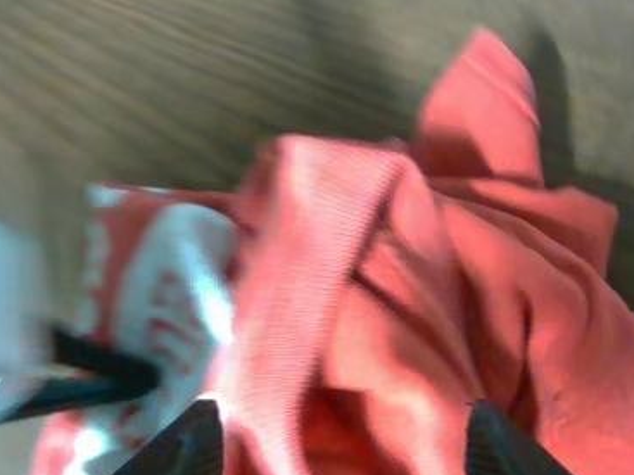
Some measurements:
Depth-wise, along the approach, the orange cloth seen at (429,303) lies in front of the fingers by 6cm.
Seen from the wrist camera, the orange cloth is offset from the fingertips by 2cm to the right.
